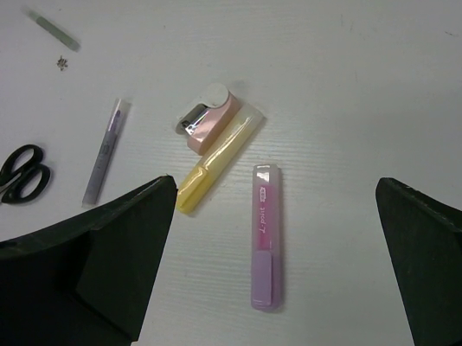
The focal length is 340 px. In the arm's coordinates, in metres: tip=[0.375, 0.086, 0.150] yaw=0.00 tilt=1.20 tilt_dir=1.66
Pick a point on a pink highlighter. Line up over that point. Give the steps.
Pink highlighter: at (266, 194)
Spot straight below the gripper: (316, 219)
Error right in the image ≈ -0.041 m
Error up in the image ≈ 0.021 m
Image right, in the arm's axes = (cos(yaw), sin(yaw)) = (cos(0.00), sin(0.00)) = (1.000, 0.000)
Image up, in the arm's axes = (-sin(yaw), cos(yaw)) = (0.000, 1.000)
Move = error right × image right + error up × image up = -0.041 × (1.000, 0.000) + 0.021 × (0.000, 1.000) = (-0.041, 0.021) m
Target = tip + move = (0.375, 0.086) + (-0.041, 0.021) = (0.334, 0.107) m
Distance to move = √((-0.041)² + 0.021²) = 0.046 m
Lined up already (within 0.02 m)? 0.046 ≥ 0.02, so no
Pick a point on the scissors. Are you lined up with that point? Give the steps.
Scissors: at (14, 177)
Spot straight below the gripper: (316, 219)
Error right in the image ≈ -0.331 m
Error up in the image ≈ 0.052 m
Image right, in the arm's axes = (cos(yaw), sin(yaw)) = (cos(0.00), sin(0.00)) = (1.000, 0.000)
Image up, in the arm's axes = (-sin(yaw), cos(yaw)) = (0.000, 1.000)
Move = error right × image right + error up × image up = -0.331 × (1.000, 0.000) + 0.052 × (0.000, 1.000) = (-0.331, 0.052) m
Target = tip + move = (0.375, 0.086) + (-0.331, 0.052) = (0.044, 0.138) m
Distance to move = √((-0.331)² + 0.052²) = 0.335 m
Lined up (within 0.02 m)? 0.335 ≥ 0.02, so no
